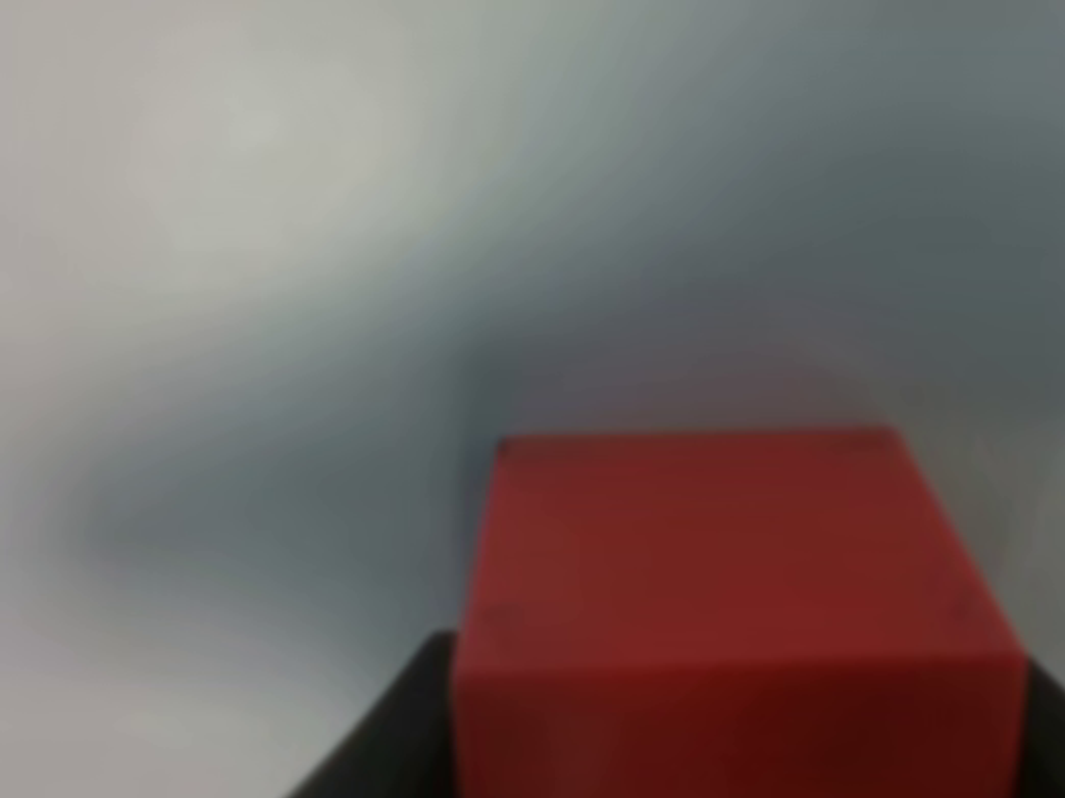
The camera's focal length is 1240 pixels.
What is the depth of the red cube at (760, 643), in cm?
10.4
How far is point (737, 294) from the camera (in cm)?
13.1
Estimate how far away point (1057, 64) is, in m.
0.123
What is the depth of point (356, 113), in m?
0.123
